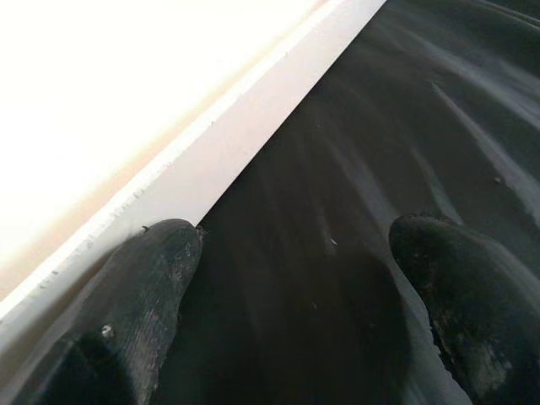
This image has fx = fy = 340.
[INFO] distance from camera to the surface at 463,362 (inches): 2.6
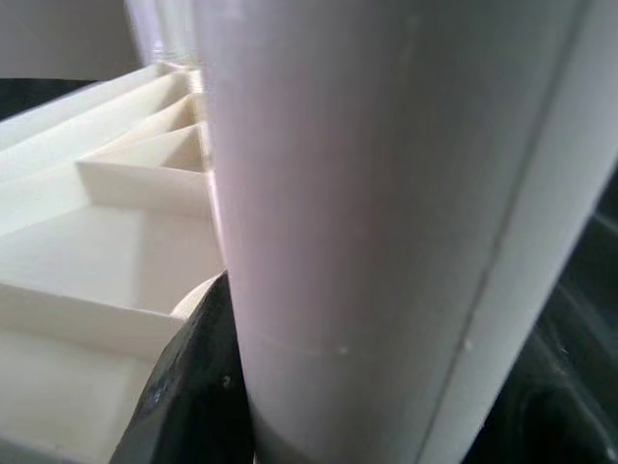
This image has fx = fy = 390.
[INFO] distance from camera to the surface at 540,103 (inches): 1.8
